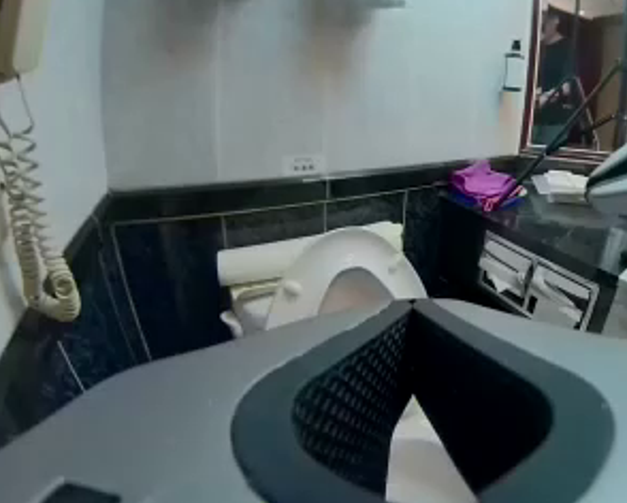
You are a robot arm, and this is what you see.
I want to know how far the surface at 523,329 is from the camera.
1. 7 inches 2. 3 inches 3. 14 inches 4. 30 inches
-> 2
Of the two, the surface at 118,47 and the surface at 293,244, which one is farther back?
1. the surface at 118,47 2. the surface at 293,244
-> 2
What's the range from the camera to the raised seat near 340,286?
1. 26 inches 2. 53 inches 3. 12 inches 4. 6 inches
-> 1
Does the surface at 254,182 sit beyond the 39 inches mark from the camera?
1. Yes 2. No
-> 2
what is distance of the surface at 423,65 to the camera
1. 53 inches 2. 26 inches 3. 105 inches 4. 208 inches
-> 2
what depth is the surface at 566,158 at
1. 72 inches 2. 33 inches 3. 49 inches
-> 2
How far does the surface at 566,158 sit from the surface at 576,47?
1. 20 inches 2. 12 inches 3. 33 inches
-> 1
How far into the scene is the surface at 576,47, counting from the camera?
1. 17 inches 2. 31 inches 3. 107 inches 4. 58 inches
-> 2
